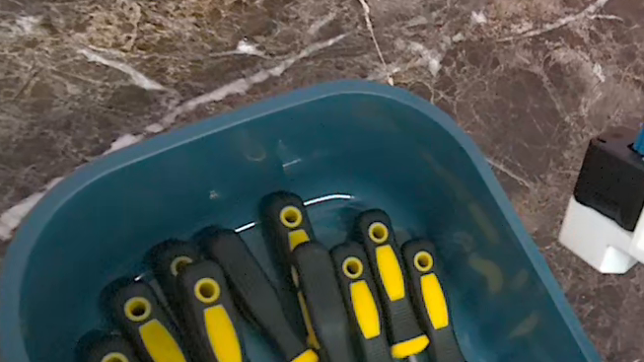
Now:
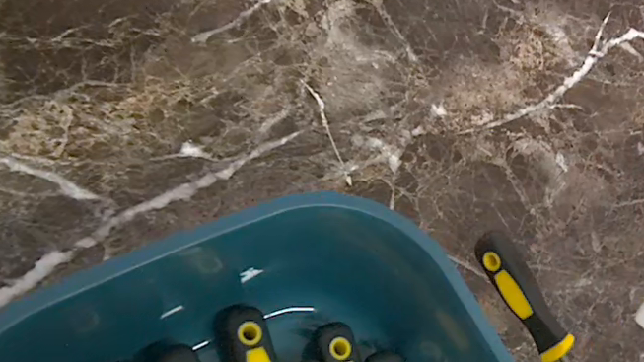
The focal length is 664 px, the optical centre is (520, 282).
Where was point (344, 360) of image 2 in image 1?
[382, 243]
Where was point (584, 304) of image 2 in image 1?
hidden
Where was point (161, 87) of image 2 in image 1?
out of view
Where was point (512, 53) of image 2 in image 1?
out of view
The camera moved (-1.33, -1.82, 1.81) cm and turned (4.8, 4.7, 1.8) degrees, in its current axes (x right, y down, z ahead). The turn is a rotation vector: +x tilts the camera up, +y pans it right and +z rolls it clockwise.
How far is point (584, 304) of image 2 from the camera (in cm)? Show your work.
Same point in image 1: hidden, so can't triangulate
Depth by eye ≈ 35.3 cm
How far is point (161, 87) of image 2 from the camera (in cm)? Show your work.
Same point in image 1: out of view, so can't triangulate
Depth by eye ≈ 28.4 cm
